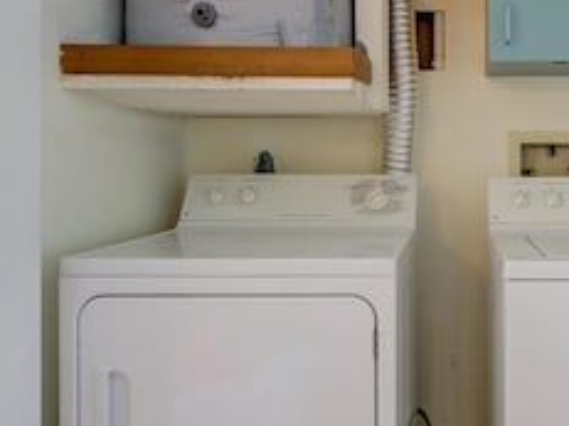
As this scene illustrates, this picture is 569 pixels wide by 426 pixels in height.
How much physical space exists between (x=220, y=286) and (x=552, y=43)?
117 cm

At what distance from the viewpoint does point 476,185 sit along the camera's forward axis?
213cm

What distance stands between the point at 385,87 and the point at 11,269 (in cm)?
107

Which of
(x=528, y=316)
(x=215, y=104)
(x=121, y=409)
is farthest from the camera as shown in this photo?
(x=215, y=104)

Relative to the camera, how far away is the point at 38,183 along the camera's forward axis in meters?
1.38

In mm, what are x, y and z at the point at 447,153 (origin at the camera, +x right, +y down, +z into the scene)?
(611, -219, 2144)

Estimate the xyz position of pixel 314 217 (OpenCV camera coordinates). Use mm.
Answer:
(123, 11, 2051)

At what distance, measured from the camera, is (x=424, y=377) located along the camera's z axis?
2.24 metres

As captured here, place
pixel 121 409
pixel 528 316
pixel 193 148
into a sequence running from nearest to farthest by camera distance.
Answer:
pixel 528 316
pixel 121 409
pixel 193 148

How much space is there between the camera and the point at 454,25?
2.10 m

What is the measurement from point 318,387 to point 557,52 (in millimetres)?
1173

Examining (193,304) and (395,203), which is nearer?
(193,304)

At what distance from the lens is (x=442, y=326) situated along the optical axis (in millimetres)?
2224

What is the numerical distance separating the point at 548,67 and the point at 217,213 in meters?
1.22

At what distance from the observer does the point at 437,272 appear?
2.21 metres

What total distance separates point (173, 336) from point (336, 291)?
36cm

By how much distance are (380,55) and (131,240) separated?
908 millimetres

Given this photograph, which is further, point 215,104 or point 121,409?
point 215,104

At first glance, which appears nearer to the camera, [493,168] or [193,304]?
[193,304]

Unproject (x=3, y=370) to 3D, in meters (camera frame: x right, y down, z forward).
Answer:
(-0.48, 0.28, 1.33)

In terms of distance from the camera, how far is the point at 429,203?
7.16 ft

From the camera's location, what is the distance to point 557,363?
1.22m

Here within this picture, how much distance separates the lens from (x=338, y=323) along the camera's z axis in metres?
1.37
